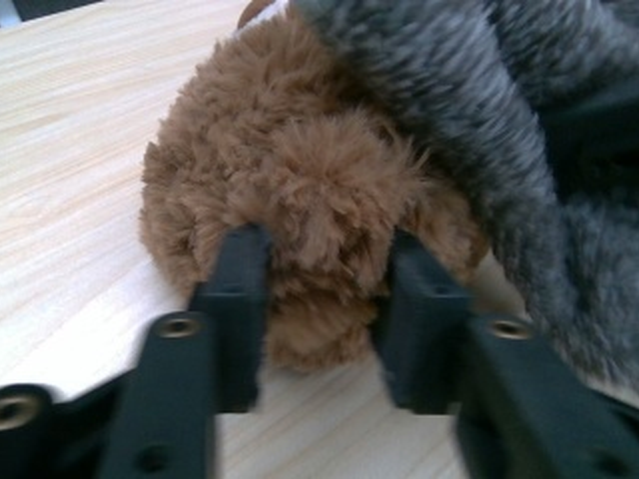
- viewer distance to the fluffy brown paw @ (296, 170) (metres): 0.094
- camera range to the point at (222, 216) (metres): 0.105
- the point at (536, 392) depth from viewpoint (metres): 0.058
- the point at (222, 216) distance from the fluffy brown paw @ (296, 170) (metres): 0.023
- camera depth of the point at (396, 378) (metres): 0.084
- the point at (364, 108) → the point at (84, 372) length (metres): 0.150
- viewer distance to the point at (464, 402) (metres): 0.075
